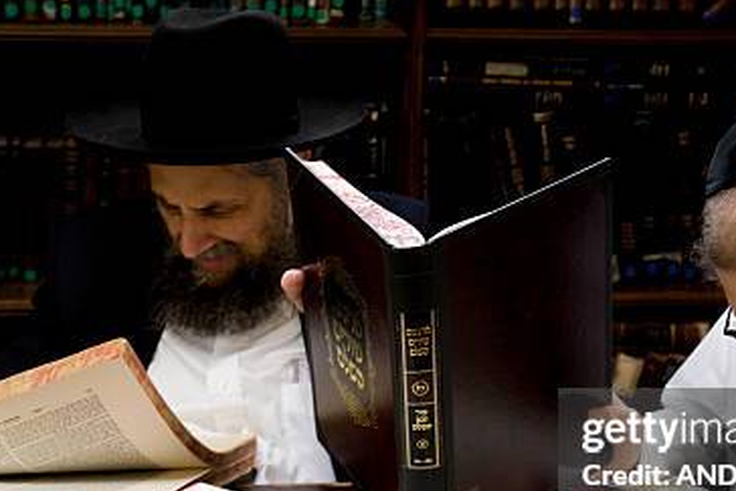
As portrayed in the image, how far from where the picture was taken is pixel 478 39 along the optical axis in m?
2.44

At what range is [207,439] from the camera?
4.64ft

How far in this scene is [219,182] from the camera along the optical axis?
1.86m

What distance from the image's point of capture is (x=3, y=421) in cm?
130

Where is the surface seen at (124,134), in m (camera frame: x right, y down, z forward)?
(-0.35, -0.16, 1.86)

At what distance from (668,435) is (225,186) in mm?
731

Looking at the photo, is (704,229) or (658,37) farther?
(658,37)

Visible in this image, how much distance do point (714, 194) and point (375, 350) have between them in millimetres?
437

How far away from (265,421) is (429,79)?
0.94 metres

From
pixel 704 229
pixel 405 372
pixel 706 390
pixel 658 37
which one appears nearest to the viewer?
pixel 405 372

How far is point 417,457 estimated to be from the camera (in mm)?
1171

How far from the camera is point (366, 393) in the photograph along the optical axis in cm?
128

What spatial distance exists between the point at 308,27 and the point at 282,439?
924 mm

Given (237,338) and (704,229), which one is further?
(237,338)

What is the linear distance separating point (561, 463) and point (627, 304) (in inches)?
51.3

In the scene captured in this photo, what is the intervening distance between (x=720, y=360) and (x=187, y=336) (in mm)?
813

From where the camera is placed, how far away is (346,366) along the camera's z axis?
1354 mm

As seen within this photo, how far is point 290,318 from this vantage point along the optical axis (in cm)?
199

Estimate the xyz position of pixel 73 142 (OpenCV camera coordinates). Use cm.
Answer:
(-57, -20, 252)

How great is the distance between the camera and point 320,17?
243 centimetres

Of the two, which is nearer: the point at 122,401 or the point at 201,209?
the point at 122,401

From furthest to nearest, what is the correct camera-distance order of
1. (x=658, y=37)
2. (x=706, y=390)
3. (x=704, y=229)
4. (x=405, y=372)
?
(x=658, y=37)
(x=706, y=390)
(x=704, y=229)
(x=405, y=372)

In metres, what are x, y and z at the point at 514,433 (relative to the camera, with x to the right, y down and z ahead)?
(0.15, 0.19, 1.26)
